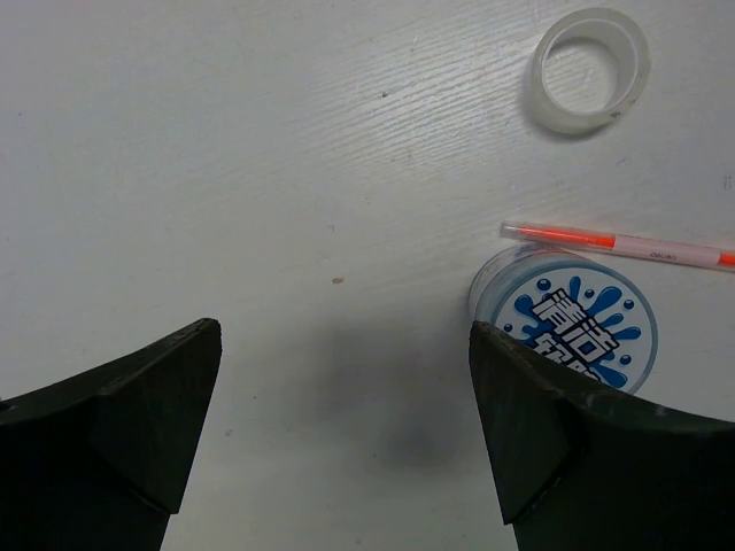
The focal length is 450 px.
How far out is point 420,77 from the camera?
0.747 feet

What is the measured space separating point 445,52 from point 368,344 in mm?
158

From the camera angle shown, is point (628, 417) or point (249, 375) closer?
point (628, 417)

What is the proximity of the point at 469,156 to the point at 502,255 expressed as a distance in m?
0.05

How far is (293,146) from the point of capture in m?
0.24

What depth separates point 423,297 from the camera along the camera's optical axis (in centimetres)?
24.5

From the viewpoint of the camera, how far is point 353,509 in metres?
0.27

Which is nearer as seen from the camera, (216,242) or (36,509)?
(36,509)

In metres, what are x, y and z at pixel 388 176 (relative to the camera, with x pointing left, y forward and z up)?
(-0.016, 0.238, 0.055)

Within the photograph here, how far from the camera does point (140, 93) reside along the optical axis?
0.25 metres

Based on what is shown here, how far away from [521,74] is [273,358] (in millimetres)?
202

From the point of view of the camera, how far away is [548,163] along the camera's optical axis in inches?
8.86

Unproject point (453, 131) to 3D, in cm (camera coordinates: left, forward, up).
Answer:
(-4.8, 22.9, 7.6)

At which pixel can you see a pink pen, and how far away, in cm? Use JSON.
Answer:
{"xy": [620, 241], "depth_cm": 22.1}

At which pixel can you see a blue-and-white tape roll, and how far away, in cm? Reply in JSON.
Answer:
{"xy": [571, 325], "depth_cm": 17.0}

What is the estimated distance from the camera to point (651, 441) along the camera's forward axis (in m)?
0.05

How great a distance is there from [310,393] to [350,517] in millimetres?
83

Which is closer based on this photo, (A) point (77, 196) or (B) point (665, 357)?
(B) point (665, 357)

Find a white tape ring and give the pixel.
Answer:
(592, 69)

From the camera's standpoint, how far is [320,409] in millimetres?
265
